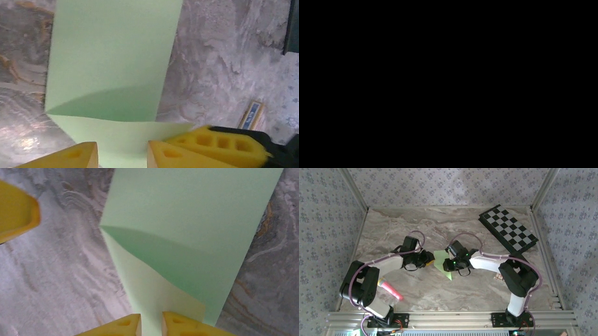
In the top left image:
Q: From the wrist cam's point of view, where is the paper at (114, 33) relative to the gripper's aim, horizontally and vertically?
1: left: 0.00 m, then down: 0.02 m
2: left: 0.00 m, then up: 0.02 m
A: 2
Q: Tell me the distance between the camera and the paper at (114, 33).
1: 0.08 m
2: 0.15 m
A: 2
